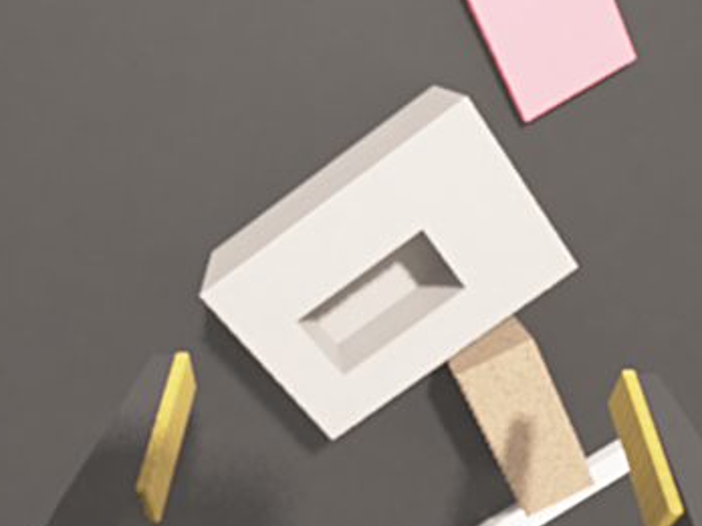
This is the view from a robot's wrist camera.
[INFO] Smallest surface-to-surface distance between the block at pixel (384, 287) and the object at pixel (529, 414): 0.012 metres
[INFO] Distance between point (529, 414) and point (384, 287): 0.054 metres
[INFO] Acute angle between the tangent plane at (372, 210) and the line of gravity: 90°
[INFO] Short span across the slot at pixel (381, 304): 0.019 metres
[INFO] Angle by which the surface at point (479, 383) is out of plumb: 89°
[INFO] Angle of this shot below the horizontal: 70°
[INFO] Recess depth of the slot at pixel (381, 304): 0.018 metres
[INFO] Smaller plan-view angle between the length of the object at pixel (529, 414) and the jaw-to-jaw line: 62°
